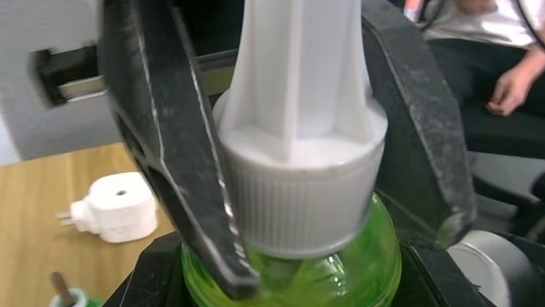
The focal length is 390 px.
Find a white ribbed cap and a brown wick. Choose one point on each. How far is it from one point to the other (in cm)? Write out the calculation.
White ribbed cap: pixel (302, 124), depth ≈ 5.3 cm
Brown wick: pixel (68, 301), depth ≈ 22.9 cm
Offset across the image ≈ 13.3 cm
Depth offset = 22.9 - 5.3 = 17.6 cm
Distance = sqrt(offset across the image^2 + depth offset^2) = sqrt(13.3^2 + 17.6^2) = 22.1 cm
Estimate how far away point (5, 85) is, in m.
0.522
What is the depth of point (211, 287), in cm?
6.6
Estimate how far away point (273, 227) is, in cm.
5.6
